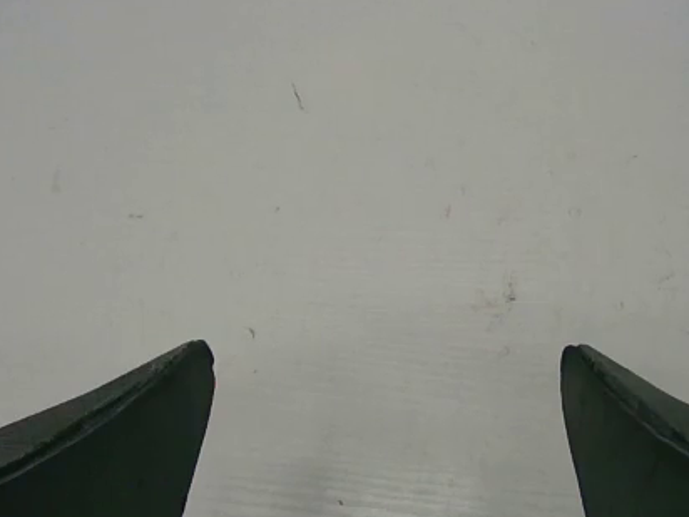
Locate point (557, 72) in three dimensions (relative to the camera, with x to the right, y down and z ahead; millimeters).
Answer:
(96, -84, 290)

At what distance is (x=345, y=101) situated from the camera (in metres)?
0.293

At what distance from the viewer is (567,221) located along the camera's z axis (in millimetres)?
249

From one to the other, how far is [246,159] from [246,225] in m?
0.033

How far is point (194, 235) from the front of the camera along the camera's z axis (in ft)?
0.867

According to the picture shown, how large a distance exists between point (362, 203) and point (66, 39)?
0.177 m

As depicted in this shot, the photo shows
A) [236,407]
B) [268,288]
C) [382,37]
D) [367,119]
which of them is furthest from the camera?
[382,37]

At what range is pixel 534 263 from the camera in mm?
241

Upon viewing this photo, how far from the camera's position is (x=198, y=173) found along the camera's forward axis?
0.281 metres

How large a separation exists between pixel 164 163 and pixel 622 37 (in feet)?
0.706

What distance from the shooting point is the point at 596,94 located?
28.2 cm

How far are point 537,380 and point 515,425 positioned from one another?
18 millimetres

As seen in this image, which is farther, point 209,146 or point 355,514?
point 209,146

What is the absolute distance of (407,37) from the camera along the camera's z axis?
311 millimetres

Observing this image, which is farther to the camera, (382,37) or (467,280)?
(382,37)

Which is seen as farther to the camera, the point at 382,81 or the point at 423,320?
the point at 382,81

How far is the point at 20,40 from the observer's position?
0.335 metres

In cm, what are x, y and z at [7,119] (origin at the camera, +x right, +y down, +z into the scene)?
(-14.8, -6.1, 30.8)

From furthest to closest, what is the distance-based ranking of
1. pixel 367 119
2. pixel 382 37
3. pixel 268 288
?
pixel 382 37, pixel 367 119, pixel 268 288

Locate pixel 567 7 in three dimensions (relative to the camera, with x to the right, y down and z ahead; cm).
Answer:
(10.8, -12.2, 31.3)

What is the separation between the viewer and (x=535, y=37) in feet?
0.996

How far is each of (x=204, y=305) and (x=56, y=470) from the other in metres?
0.160

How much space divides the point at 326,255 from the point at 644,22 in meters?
0.193
